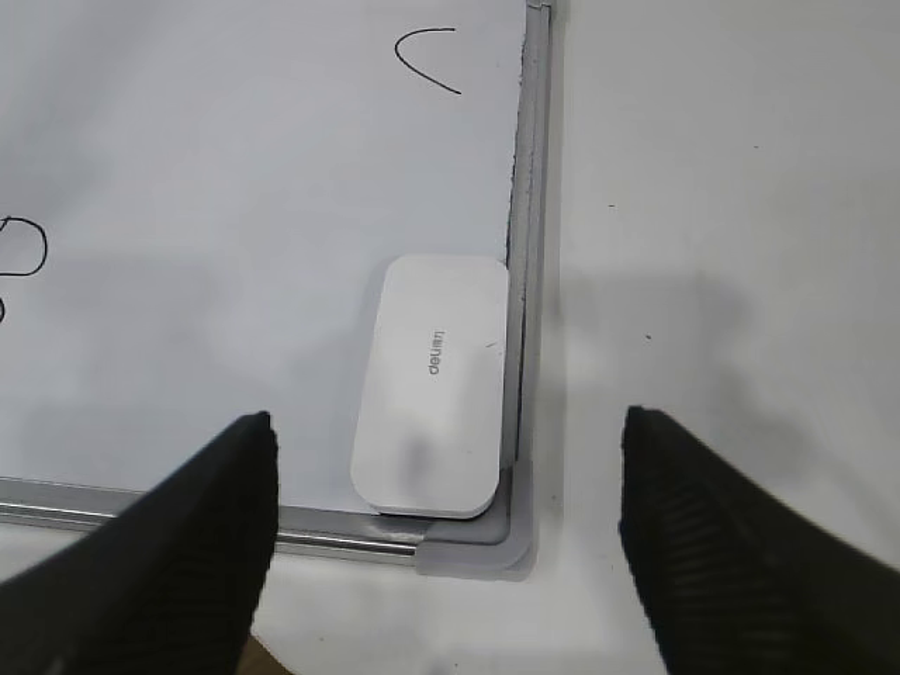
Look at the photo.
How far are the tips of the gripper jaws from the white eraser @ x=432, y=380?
About 190 millimeters.

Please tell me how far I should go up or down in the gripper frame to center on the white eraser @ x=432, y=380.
Down by 83 millimeters.

